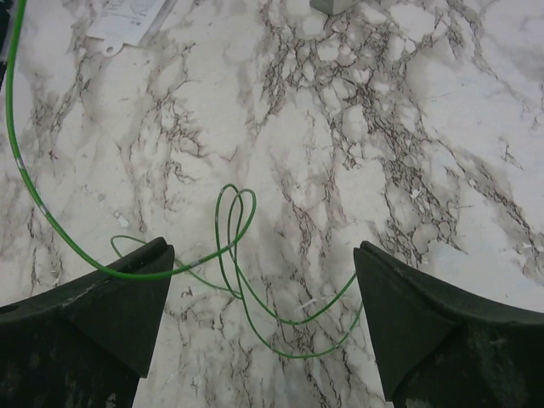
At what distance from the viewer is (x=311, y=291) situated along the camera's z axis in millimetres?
247

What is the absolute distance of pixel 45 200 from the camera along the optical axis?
0.990 ft

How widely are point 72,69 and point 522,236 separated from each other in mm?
463

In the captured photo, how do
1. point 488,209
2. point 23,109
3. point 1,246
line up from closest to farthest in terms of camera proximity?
1. point 488,209
2. point 1,246
3. point 23,109

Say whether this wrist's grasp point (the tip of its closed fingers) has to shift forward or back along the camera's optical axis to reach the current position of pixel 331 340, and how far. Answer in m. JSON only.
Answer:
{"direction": "forward", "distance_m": 0.084}

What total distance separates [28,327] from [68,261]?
0.25m

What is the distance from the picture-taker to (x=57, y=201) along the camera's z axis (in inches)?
11.82

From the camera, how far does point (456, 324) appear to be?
0.215 ft

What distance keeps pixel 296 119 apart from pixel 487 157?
16.7 cm

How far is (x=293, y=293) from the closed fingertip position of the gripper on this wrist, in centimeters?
11.1

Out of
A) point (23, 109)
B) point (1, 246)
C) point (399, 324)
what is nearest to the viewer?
point (399, 324)

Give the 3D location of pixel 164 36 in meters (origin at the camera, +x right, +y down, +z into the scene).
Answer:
(-0.125, -0.193, 0.374)

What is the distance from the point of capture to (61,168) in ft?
1.03

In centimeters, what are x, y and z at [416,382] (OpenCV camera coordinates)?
(3.7, 4.6, 8.6)

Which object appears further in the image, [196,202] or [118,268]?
[196,202]

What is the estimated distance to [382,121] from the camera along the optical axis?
0.30m

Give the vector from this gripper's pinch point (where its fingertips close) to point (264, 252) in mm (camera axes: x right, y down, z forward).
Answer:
(-2, 16, 114)

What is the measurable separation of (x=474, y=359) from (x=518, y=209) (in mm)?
250

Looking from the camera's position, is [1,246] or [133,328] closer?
[133,328]

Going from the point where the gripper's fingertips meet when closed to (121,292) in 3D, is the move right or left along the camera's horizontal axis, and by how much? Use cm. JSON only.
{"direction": "left", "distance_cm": 4.1}

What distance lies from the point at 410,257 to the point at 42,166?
342 mm

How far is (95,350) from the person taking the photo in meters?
0.09

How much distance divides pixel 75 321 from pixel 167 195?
221 millimetres

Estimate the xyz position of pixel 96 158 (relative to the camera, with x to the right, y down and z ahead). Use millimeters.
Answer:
(-170, -46, 315)

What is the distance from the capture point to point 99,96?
0.35m

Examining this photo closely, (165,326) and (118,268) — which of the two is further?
(165,326)

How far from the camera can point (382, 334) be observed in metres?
0.11
